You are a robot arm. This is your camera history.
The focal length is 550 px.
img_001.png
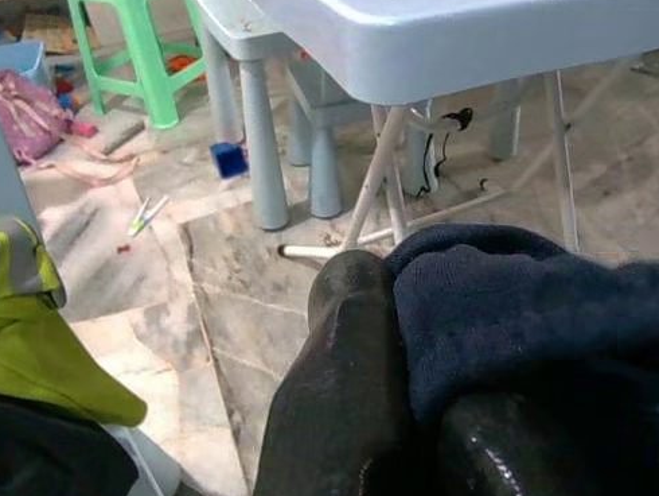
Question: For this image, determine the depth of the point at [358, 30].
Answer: 11.1 in

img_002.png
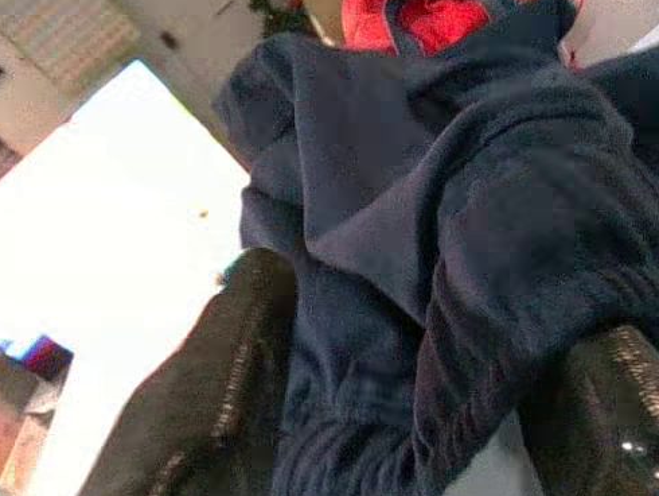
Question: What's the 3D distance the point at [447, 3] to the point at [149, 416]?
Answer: 13.2 in

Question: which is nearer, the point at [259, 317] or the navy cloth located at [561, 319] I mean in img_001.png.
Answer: The navy cloth located at [561, 319]

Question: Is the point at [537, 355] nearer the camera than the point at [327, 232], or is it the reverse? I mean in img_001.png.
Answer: The point at [537, 355]

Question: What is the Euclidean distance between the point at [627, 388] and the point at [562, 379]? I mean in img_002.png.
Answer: 0.3 in

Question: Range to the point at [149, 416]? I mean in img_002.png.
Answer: 2.4 in

